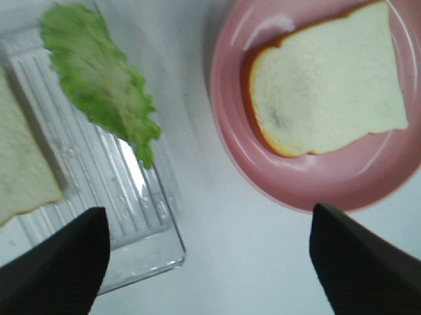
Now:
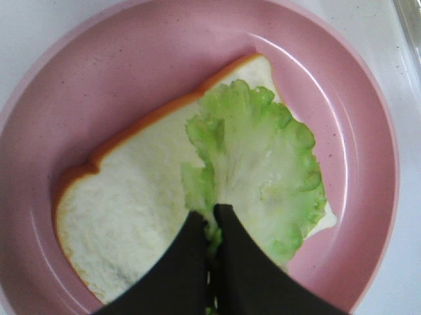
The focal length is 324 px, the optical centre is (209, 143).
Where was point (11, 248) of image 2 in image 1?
[221, 80]
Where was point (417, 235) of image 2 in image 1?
out of view
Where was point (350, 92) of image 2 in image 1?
out of view
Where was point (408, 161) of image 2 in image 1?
out of view
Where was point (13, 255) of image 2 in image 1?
[221, 85]
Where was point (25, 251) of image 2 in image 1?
[224, 87]
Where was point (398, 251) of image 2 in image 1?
out of view
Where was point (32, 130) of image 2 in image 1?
[246, 18]
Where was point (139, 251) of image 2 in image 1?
[287, 103]
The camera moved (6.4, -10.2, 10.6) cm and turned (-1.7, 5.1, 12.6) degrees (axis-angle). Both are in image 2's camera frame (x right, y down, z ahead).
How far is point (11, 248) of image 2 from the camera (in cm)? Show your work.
Match in image 1: (221, 80)
Lens distortion: small
Corrected for the turn = (221, 80) rotated by (1.7, -5.1, -12.6) degrees = (177, 72)
Disparity in y = 72 - 248 = -176 px
Pixels from centre = 72 - 143 = -71 px
Depth = (focal length * move down - pixels from centre * move ahead) / disparity = (324 * (-10.2) - (-71) * 10.6) / (-176) = (-3304.8 - (-752.6)) / (-176) = -2552.2 / (-176) = 14.5 cm
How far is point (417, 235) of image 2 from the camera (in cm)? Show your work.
Match in image 1: out of view, so can't triangulate
Depth by eye ≈ 24.6 cm
